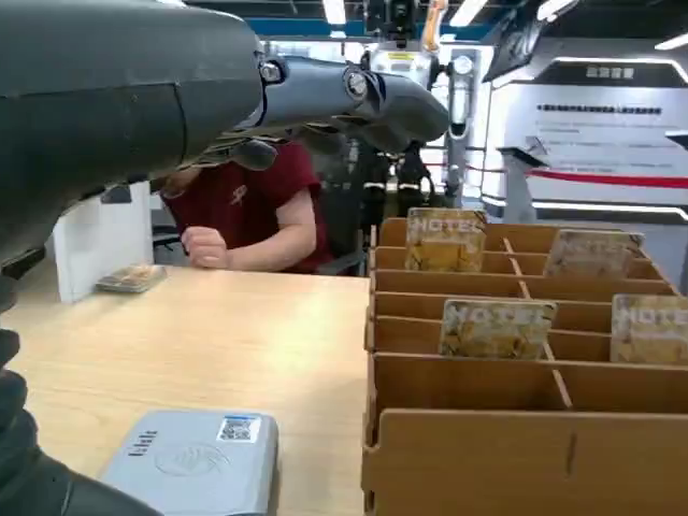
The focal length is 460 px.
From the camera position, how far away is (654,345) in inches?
10.30

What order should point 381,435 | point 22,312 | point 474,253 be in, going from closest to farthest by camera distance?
point 381,435, point 474,253, point 22,312

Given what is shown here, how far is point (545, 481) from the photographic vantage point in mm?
229

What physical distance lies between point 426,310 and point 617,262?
12.9cm

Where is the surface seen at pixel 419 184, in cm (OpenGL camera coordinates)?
(34.8, 33.9, -213.5)

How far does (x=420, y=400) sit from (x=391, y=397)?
1.6cm

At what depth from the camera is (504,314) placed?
231 millimetres

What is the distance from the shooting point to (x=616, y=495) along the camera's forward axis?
23.2 centimetres

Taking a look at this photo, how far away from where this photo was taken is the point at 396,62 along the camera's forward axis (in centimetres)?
189.0

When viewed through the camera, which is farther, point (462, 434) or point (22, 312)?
point (22, 312)

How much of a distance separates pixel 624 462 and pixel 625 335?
7.0cm

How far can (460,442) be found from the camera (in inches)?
8.73

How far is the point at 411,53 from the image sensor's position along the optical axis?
188.6 cm

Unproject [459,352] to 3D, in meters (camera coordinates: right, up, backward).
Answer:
(0.063, -0.051, -0.252)

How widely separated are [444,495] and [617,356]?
0.126 meters

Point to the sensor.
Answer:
[196, 463]

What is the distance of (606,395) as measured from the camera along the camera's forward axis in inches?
9.94

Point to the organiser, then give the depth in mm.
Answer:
[560,453], 226 mm

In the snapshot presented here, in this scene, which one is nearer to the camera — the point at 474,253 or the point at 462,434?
the point at 462,434
